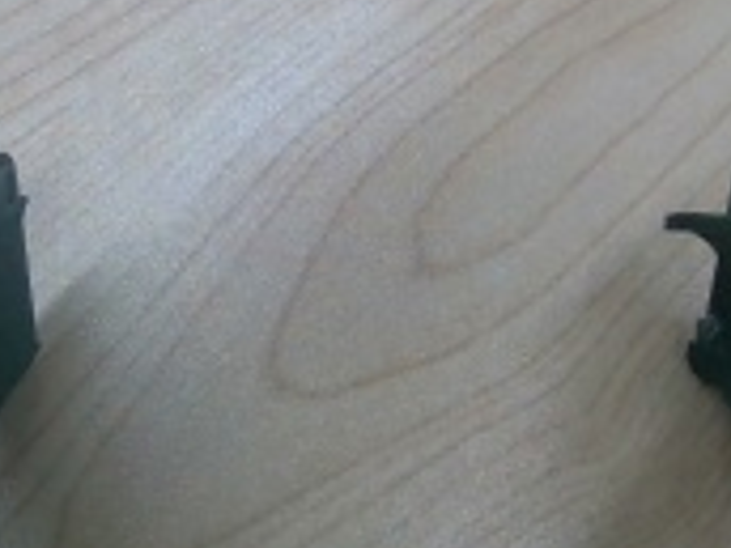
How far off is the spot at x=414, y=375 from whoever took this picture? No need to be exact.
I'd say 10 cm.
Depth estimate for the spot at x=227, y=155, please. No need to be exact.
The spot at x=227, y=155 sits about 11 cm away.
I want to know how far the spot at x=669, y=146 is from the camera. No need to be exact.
12 cm, roughly.
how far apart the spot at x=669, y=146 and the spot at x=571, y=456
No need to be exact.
roughly 4 cm
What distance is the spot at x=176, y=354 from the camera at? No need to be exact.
The camera is 10 cm from the spot at x=176, y=354.
